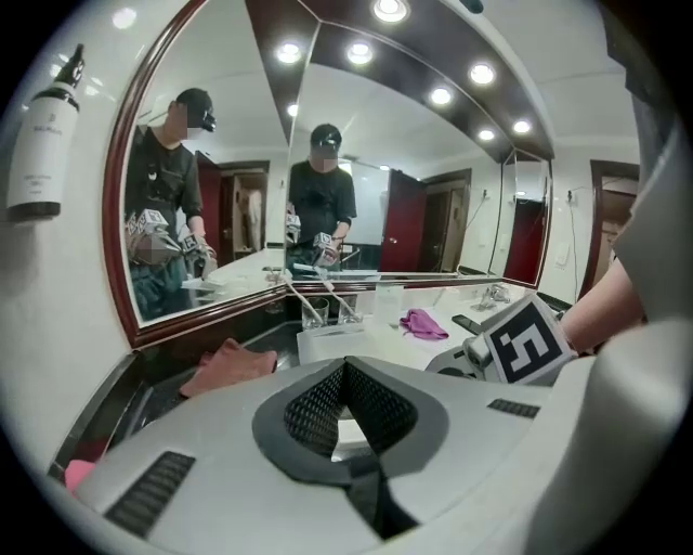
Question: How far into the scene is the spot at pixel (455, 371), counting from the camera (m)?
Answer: about 0.15 meters

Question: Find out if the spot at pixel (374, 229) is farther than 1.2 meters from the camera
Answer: yes

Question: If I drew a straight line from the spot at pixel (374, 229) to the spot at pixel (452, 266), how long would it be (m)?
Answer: about 1.30 meters

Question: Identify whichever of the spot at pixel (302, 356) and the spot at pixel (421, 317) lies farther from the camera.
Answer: the spot at pixel (421, 317)

